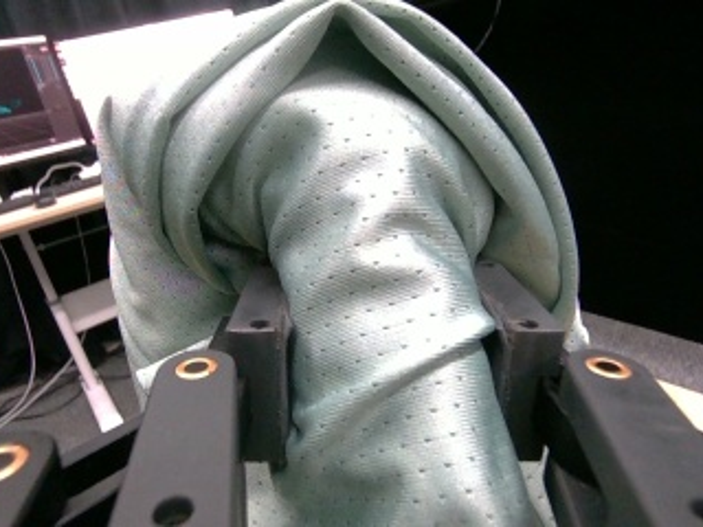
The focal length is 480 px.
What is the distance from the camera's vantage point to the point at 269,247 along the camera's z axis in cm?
9.6

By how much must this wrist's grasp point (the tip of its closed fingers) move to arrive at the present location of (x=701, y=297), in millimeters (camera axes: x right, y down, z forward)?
(742, 65, 934)

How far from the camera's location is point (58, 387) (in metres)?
1.74

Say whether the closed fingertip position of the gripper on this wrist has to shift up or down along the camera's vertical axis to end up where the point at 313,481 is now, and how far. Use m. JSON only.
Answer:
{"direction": "down", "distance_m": 0.028}

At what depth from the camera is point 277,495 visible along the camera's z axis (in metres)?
0.08

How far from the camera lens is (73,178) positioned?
4.607ft

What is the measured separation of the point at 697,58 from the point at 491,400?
112.0cm

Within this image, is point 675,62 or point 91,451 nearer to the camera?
point 91,451

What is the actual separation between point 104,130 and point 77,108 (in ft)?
5.31

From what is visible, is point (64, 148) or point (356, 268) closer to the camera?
point (356, 268)

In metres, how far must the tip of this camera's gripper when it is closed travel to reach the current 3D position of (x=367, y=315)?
0.04

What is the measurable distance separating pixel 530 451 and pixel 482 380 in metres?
0.02

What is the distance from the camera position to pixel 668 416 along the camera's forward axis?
0.06 metres

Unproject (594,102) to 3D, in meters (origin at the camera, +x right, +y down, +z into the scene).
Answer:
(0.539, -0.360, 1.085)

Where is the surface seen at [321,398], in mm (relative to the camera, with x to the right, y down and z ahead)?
(-5, 22, 78)

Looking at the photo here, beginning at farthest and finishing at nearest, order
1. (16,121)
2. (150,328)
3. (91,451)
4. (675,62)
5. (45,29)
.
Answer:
(45,29)
(16,121)
(675,62)
(150,328)
(91,451)

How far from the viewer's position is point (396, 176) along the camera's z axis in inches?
3.27

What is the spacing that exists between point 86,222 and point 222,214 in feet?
5.76

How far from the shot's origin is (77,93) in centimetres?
141.4

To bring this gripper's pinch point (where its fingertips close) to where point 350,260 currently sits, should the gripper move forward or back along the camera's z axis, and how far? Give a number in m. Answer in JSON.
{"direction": "back", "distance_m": 0.035}

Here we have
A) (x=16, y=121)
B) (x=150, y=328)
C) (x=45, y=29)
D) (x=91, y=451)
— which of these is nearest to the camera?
(x=91, y=451)

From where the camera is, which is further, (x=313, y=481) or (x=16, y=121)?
(x=16, y=121)

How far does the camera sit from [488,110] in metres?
0.10

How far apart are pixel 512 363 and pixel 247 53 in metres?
0.07

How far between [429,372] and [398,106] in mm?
48

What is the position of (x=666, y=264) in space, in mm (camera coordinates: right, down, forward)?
(693, 3, 1079)

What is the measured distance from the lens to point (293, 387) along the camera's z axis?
0.08m
